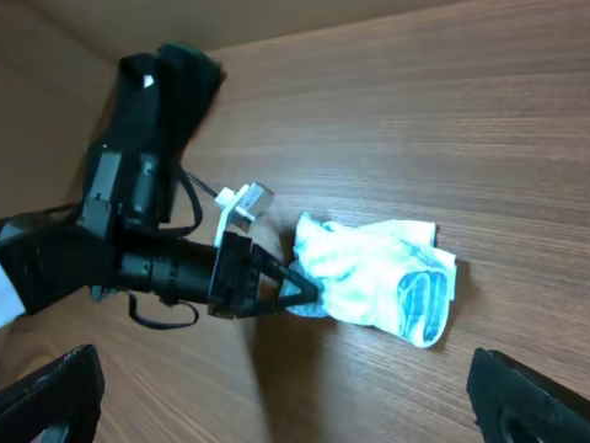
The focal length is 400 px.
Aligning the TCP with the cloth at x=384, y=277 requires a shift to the right.
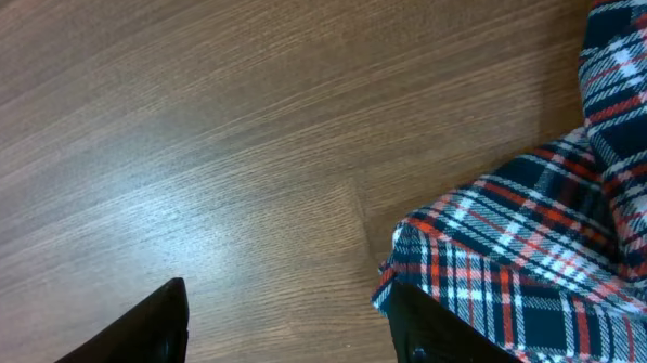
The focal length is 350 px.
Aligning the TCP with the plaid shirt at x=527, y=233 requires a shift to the right.
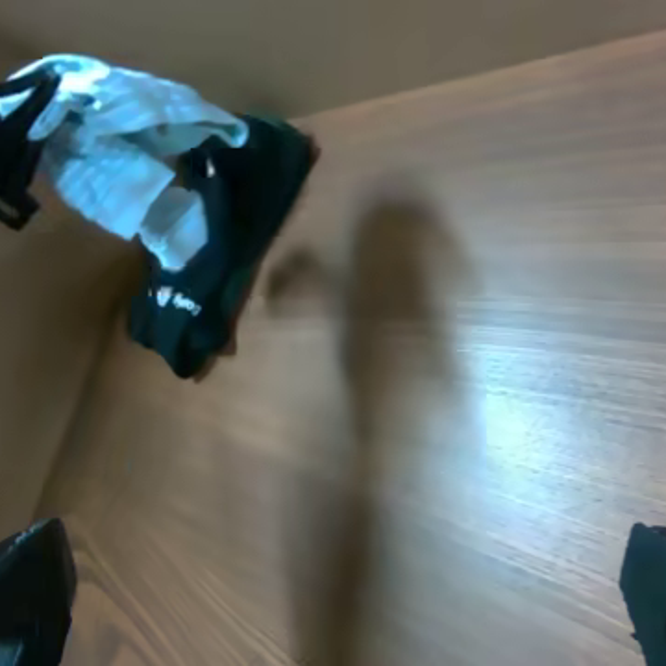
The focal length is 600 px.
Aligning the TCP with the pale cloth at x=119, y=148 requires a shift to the left.
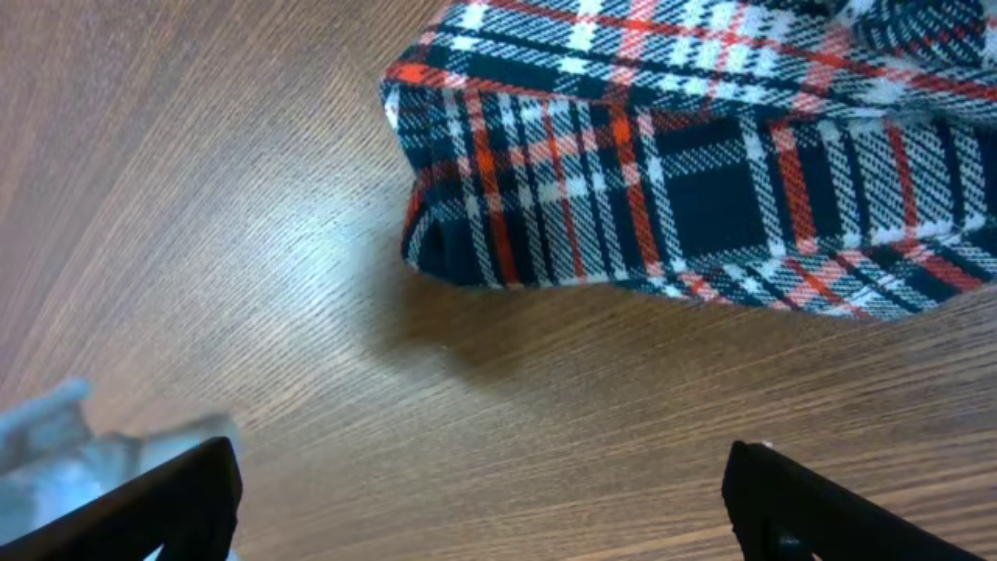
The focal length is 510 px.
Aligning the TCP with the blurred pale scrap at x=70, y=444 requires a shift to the left.
